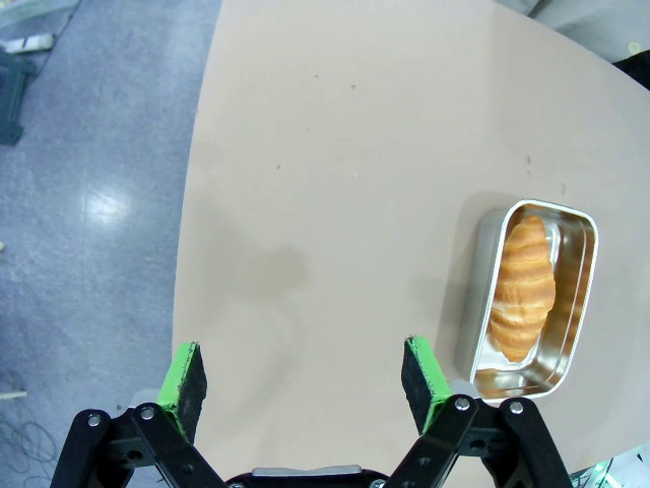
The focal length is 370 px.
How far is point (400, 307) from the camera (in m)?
0.33

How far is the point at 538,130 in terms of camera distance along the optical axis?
1.065ft

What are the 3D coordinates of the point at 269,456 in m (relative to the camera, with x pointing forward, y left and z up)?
(0.339, 0.057, -0.216)

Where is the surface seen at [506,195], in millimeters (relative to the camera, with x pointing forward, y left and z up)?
(329, -178, 52)

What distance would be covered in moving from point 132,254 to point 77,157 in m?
0.40

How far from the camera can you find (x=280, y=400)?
0.33 meters

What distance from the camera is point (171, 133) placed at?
3.454ft

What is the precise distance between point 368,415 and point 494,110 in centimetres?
32.7

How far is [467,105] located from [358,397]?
29.9cm

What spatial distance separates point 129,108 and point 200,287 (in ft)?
3.35

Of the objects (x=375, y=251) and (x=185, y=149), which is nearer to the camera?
(x=375, y=251)

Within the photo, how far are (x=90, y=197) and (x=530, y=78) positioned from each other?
123.5cm

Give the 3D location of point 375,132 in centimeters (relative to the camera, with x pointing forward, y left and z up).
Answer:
(30.5, -4.3, 10.0)

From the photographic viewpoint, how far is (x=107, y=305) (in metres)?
1.09

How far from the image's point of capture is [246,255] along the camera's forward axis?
30.6cm

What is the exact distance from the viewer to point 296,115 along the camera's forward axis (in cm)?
29.5

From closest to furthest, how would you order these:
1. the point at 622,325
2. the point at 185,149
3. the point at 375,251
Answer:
the point at 375,251, the point at 622,325, the point at 185,149

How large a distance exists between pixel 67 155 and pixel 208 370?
3.726 feet

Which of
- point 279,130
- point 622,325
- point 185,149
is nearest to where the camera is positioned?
point 279,130

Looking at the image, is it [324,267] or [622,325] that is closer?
[324,267]

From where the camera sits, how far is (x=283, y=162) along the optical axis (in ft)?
0.98

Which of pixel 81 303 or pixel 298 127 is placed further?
pixel 81 303

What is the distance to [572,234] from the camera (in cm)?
31.9
